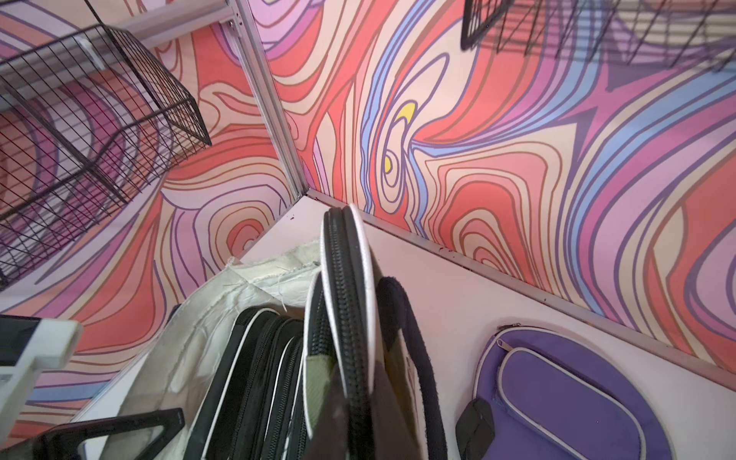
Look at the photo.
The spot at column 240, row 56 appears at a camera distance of 47.6 centimeters.
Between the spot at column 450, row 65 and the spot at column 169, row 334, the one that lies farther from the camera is the spot at column 450, row 65.
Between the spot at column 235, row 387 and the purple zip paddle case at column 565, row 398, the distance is 37.7 centimeters.
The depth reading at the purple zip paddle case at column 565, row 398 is 31.0 centimeters.
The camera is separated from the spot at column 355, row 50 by 37.9 centimeters.
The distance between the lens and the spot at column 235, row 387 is 24.3 centimeters.
